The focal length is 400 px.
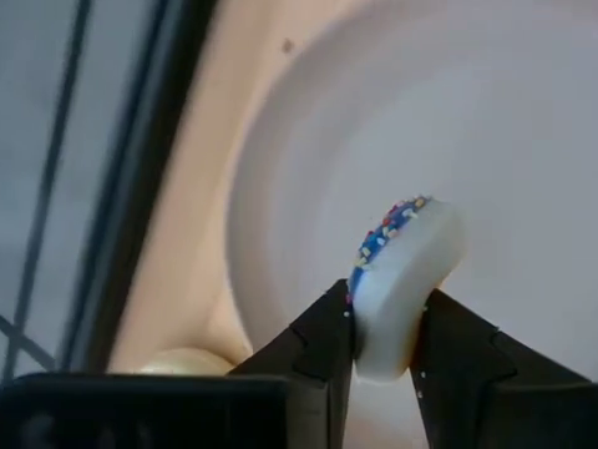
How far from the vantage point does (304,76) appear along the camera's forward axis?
0.493 feet

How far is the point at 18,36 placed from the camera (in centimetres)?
150.3

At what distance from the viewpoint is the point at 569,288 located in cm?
12.7

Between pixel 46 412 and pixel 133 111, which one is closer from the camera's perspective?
pixel 46 412

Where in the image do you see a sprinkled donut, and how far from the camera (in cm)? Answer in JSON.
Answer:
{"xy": [401, 281], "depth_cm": 8.4}

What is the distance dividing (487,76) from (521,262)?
0.214 ft

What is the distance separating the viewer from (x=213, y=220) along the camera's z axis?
0.635ft

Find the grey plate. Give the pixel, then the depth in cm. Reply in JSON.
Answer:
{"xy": [582, 164], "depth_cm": 12.3}

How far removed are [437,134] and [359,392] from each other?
4.12 inches

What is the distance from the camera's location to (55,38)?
4.649 feet

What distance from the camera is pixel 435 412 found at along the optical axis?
72 mm

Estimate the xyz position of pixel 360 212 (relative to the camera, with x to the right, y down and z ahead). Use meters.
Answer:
(0.025, -0.005, 0.157)

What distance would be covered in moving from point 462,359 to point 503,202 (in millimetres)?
91

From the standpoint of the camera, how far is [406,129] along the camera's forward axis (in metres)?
0.147

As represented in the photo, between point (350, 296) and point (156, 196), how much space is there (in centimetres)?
14.6

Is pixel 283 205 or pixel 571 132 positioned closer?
pixel 571 132

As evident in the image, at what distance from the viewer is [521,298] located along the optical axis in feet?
0.442

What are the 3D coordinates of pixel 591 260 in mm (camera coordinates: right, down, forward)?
(97, 12, 124)

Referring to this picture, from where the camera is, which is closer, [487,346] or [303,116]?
[487,346]
